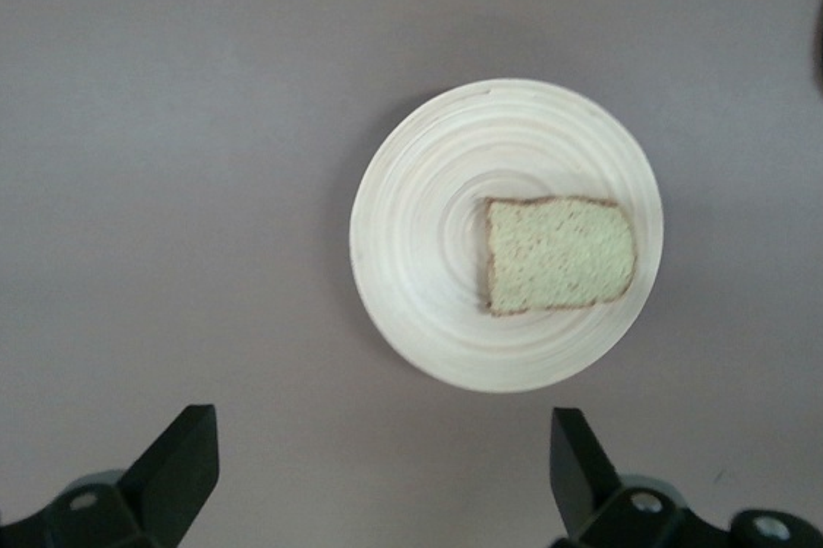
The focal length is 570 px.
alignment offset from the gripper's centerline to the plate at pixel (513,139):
Right by 10.0 cm / up by 11.2 cm.
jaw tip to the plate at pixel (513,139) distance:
42.1 cm.
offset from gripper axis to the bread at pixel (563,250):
Right by 14.9 cm / up by 0.5 cm.
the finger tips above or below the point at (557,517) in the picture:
Above.
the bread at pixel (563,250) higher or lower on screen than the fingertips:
Higher.
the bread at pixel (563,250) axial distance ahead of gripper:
38.8 cm.
